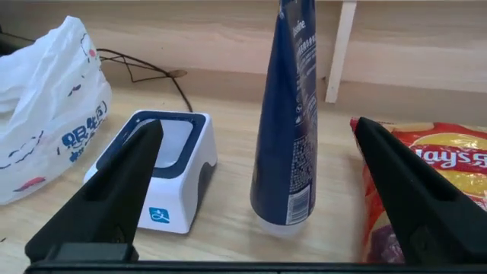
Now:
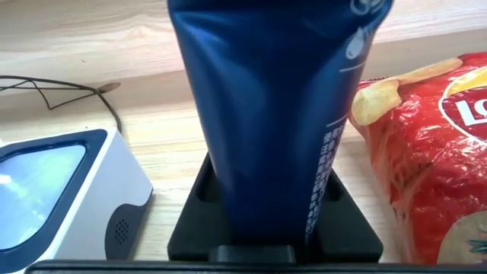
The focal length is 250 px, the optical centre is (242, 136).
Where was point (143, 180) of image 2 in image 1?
[214, 152]
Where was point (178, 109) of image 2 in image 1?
[232, 105]
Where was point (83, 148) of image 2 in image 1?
[190, 124]
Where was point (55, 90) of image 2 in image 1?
[137, 67]
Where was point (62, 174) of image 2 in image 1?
[181, 137]
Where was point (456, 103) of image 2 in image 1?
[416, 150]
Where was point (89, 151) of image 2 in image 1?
[196, 127]
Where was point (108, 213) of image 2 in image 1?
[201, 165]
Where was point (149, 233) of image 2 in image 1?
[212, 185]
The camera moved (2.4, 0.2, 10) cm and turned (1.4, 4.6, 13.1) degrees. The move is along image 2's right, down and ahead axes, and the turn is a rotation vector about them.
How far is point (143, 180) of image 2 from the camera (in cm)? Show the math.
Same point in image 1: (214, 152)
Lens distortion: small
With the camera's turn undone = (214, 152) rotated by (-1.4, -4.6, -13.1) degrees = (199, 167)
Disparity in x = 199 − 143 = 56 px
Pixels from centre = 199 − 242 = -43 px
Depth = (focal length × move right − pixels from centre × move ahead) ÷ disparity = (250 × 2.4 − (-43) × 10) ÷ 56 = (600 − (-430)) ÷ 56 = 1030 ÷ 56 = 18.4 cm
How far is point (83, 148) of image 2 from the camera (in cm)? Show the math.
Same point in image 1: (190, 124)
Lens distortion: small
With the camera's turn undone = (190, 124) rotated by (-1.4, -4.6, -13.1) degrees = (168, 145)
Disparity in x = 168 − 83 = 85 px
Pixels from centre = 168 − 242 = -74 px
Depth = (focal length × move right − pixels from centre × move ahead) ÷ disparity = (250 × 2.4 − (-74) × 10) ÷ 85 = (600 − (-740)) ÷ 85 = 1340 ÷ 85 = 15.8 cm
